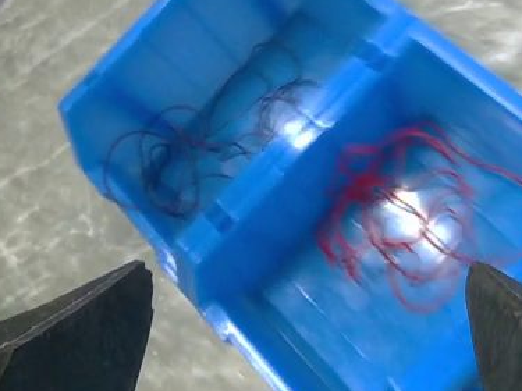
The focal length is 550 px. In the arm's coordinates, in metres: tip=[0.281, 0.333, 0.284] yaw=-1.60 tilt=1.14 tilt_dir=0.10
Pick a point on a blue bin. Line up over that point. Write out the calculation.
Blue bin: at (266, 14)
Spot straight below the gripper: (421, 318)
Offset right in the picture ≈ -0.115 m
Offset up in the picture ≈ 0.248 m
Picture right, in the arm's axes = (cos(yaw), sin(yaw)) = (cos(-1.60), sin(-1.60)) = (-0.029, -1.000)
Picture up, in the arm's axes = (-sin(yaw), cos(yaw)) = (1.000, -0.029)
Move = offset right · picture right + offset up · picture up = -0.115 · (-0.029, -1.000) + 0.248 · (1.000, -0.029) = (0.251, 0.108) m
New position = tip + move = (0.281, 0.333) + (0.251, 0.108) = (0.532, 0.441) m
Length of the move = √(0.251² + 0.108²) = 0.273 m
Already lined up (within 0.02 m)? 0.273 ≥ 0.02, so no
